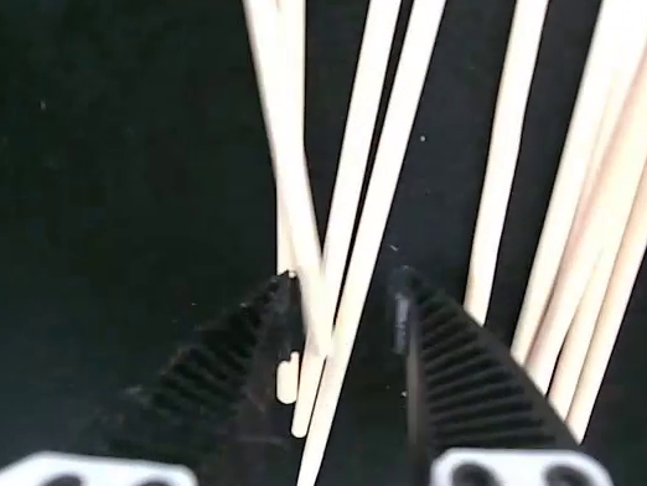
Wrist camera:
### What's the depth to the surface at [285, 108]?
It's roughly 4.7 in from the lens.

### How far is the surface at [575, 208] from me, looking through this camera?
5.0 in, roughly.

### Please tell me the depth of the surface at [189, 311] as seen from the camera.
Depth: 5.8 in.

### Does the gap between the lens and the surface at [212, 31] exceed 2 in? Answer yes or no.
Yes

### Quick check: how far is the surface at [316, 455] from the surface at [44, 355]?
3.2 in or so.

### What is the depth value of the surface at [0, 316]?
Around 5.9 in.

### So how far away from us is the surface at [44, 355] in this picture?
About 6.1 in from the camera.

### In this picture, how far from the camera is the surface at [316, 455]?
That's 6.5 in.

